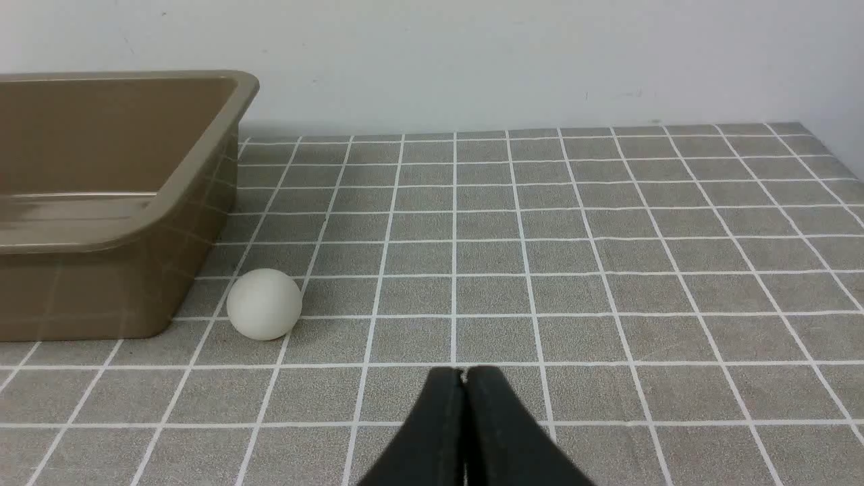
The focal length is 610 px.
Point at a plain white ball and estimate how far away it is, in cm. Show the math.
Position in the image: (263, 304)
Edge pixels: (226, 304), (302, 304)
Size in pixels = 302 - 226 = 76 px
Physical size ≈ 4.0 cm
Distance from the camera = focal length · physical size / size in pixels = 610 · 4.0 / 76 = 32.1 cm
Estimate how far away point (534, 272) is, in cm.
40.3
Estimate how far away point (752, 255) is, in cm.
41.4
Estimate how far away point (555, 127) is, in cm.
58.2
